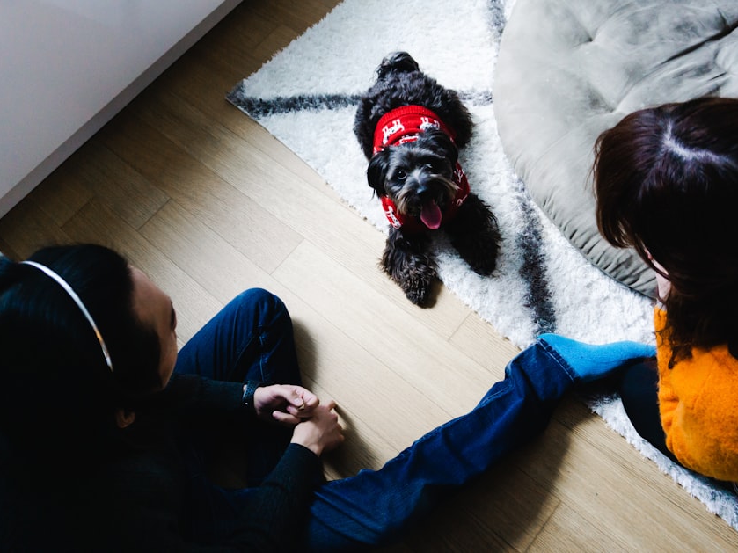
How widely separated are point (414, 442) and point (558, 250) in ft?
2.18

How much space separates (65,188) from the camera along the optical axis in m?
1.97

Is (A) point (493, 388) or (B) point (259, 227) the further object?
(B) point (259, 227)

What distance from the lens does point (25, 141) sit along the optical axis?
175 cm

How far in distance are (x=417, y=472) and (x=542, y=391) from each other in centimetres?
35

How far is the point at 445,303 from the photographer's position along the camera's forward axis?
159 centimetres

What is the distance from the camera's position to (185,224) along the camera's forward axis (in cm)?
184

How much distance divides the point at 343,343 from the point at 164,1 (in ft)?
3.97

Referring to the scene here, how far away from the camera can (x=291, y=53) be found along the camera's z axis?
6.64 feet

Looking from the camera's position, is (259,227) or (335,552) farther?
(259,227)

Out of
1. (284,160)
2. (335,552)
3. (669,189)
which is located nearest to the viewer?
(669,189)

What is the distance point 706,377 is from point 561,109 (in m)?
0.92

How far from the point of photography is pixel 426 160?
4.81 ft

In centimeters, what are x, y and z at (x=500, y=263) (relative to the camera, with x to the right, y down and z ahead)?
(37, -4, 159)

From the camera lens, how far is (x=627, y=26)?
5.03ft

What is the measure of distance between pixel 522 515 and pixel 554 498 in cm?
9

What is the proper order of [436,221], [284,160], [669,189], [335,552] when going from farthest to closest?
[284,160] > [436,221] > [335,552] > [669,189]

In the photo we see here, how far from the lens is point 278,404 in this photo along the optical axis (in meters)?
1.39

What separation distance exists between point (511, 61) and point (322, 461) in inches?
48.8

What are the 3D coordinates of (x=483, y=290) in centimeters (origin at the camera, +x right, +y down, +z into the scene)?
(32, 4, 157)

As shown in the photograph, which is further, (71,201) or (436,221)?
(71,201)

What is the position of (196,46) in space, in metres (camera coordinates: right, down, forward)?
(-0.63, -0.85, 2.13)

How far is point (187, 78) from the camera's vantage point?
2.07 metres
